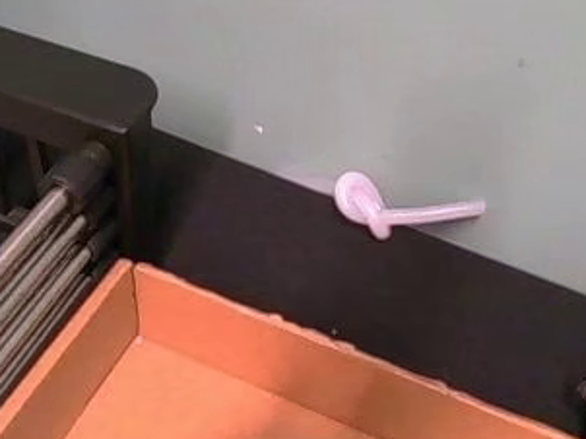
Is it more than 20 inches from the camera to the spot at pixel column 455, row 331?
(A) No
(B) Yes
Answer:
(A)
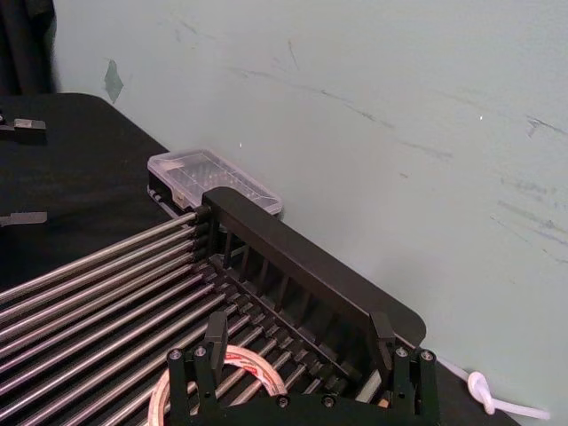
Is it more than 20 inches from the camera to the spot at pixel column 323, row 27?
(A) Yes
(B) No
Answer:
(B)
